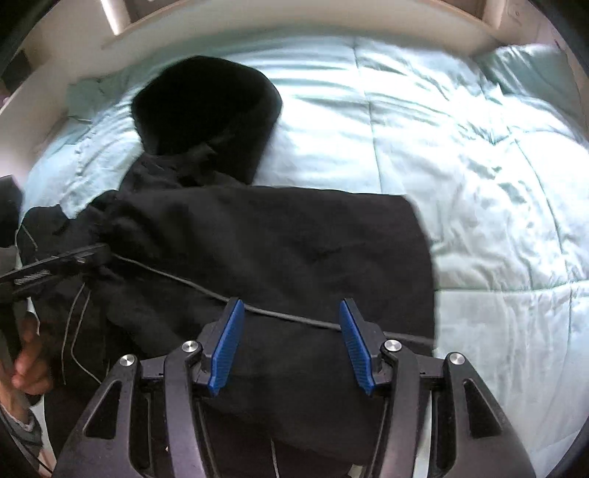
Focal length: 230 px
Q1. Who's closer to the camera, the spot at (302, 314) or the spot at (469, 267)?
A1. spot at (302, 314)

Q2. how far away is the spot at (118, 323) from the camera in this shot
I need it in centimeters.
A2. 14.1

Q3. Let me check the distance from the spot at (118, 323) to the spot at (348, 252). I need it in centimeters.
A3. 19.8

